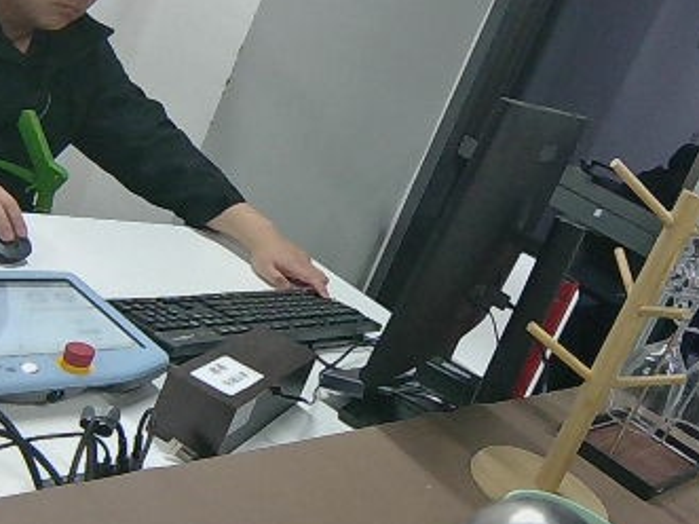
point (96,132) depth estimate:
167.4 centimeters
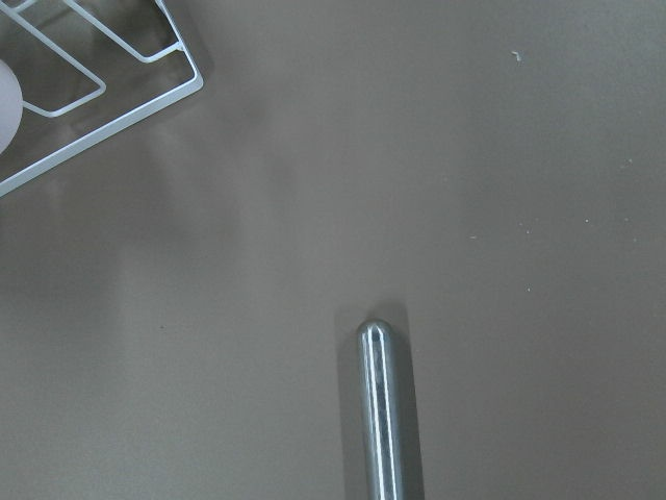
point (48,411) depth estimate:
31.9 centimeters
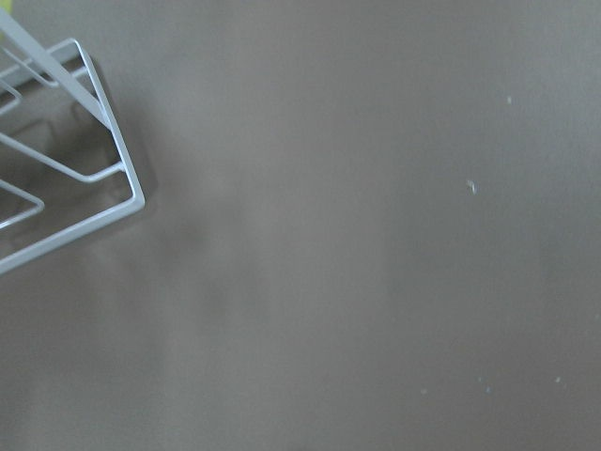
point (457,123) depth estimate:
28.3 centimeters
